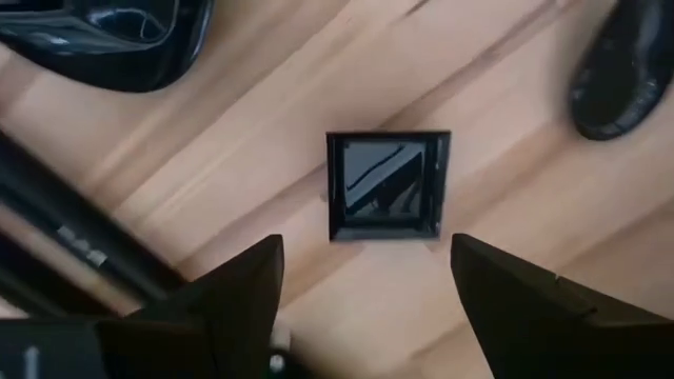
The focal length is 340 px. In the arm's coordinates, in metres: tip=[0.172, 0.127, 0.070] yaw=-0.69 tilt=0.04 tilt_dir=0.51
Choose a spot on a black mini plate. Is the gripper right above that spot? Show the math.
Black mini plate: at (387, 166)
Spot straight below the gripper: (357, 183)
Error right in the picture ≈ 0.016 m
Error up in the picture ≈ 0.009 m
Picture right, in the arm's axes = (cos(yaw), sin(yaw)) = (cos(-0.69), sin(-0.69)) = (0.771, -0.637)
Picture up, in the arm's axes = (-sin(yaw), cos(yaw)) = (0.637, 0.771)
Move = error right × picture right + error up × picture up = 0.016 × (0.771, -0.637) + 0.009 × (0.637, 0.771) = (0.018, -0.003) m
New position = tip + move = (0.172, 0.127) + (0.018, -0.003) = (0.190, 0.124) m
Length of the move = √(0.018² + (-0.003)²) = 0.018 m
Lined up (within 0.02 m)? 0.018 < 0.02, so yes
